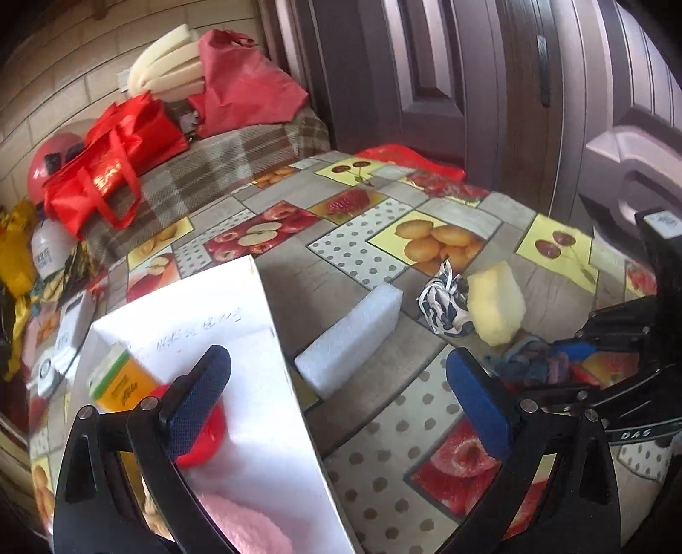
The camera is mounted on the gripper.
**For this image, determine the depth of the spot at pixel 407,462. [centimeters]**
about 14 centimeters

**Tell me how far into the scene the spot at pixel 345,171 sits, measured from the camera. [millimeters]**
about 502 millimeters

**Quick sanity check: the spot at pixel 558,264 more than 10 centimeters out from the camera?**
yes

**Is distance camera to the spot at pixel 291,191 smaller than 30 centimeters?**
no

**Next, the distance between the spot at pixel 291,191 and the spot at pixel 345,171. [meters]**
about 0.12 meters

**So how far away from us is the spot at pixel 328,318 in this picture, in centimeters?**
about 24 centimeters

